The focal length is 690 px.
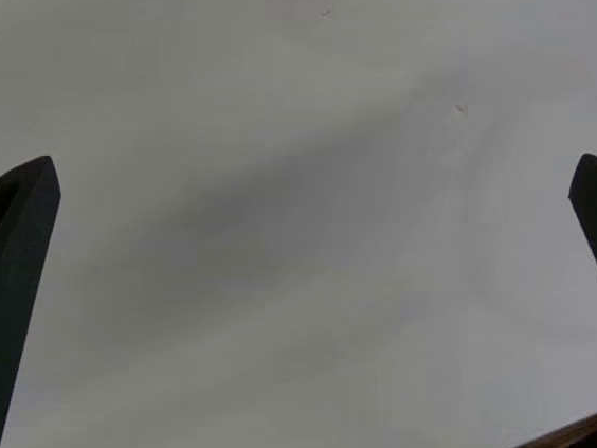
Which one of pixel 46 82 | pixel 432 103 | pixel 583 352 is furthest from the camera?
pixel 583 352

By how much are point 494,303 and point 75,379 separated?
0.16 m

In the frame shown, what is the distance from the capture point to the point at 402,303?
0.823ft

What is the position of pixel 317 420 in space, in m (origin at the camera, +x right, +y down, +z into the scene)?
(0.007, 0.079, 0.275)

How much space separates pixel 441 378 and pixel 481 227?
0.229 feet

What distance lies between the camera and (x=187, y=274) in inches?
9.08

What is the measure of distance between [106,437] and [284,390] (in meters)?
0.07

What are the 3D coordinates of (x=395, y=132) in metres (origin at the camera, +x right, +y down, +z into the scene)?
(0.030, -0.029, 0.215)

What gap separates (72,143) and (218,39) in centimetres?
5.4

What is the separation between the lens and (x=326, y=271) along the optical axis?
23.8cm

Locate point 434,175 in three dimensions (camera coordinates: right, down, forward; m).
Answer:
(0.044, -0.016, 0.226)

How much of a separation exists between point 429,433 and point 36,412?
0.516 ft

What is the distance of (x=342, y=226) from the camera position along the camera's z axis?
0.755ft

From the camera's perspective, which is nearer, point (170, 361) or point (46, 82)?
point (46, 82)

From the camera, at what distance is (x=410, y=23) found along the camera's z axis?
0.650 ft

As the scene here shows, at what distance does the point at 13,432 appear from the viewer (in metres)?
0.26

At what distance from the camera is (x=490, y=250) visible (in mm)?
245

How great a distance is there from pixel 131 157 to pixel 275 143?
4.4 cm

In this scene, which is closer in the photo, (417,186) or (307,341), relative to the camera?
(417,186)

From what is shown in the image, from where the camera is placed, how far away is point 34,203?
0.11m

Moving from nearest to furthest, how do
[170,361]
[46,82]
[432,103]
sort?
[46,82] < [432,103] < [170,361]

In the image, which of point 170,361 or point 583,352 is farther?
point 583,352

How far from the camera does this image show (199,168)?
21.1cm
